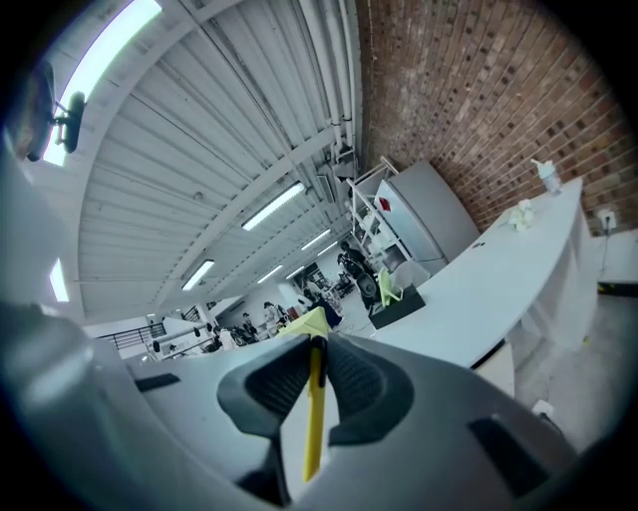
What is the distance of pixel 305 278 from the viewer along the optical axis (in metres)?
5.049

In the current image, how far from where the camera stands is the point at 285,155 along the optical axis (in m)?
1.924

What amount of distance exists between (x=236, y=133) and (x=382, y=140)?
1.776 meters

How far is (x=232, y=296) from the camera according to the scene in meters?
4.298

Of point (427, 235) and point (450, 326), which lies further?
point (427, 235)

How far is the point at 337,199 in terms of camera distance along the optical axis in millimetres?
3644

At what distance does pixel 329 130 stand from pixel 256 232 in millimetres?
2612

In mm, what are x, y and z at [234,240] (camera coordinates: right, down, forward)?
(-1928, -428, 3135)

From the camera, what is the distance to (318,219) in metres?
4.382

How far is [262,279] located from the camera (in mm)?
4597

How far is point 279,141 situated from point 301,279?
13.413 feet

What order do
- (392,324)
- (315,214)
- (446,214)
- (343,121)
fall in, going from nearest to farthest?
(392,324), (446,214), (343,121), (315,214)

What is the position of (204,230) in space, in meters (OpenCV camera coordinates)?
(-2.032, -0.510, 2.263)

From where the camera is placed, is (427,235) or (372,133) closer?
(427,235)

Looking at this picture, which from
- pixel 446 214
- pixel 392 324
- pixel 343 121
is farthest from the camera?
pixel 343 121

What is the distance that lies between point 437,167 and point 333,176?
1906 millimetres

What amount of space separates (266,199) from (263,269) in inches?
101.37

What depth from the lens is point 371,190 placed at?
2111mm

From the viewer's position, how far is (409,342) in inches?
16.53

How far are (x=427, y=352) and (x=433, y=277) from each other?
21.17 inches

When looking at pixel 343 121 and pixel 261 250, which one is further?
pixel 261 250

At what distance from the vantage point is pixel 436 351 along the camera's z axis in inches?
12.20

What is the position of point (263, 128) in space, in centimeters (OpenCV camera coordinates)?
(-68.2, -158.2, 142.7)
